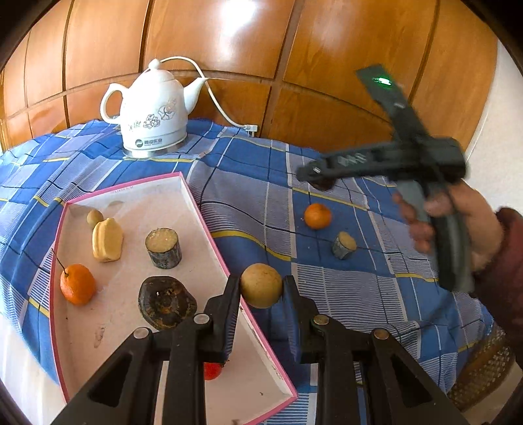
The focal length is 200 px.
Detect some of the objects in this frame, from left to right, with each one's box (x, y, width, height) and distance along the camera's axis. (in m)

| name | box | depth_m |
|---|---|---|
| white electric kettle | [100, 59, 108, 99] | 0.287 |
| dark brown round object | [138, 276, 59, 54] | 0.140 |
| dark brown round object | [145, 228, 37, 41] | 0.179 |
| red ball | [204, 362, 19, 19] | 0.118 |
| small cylindrical wood piece | [332, 231, 25, 29] | 0.247 |

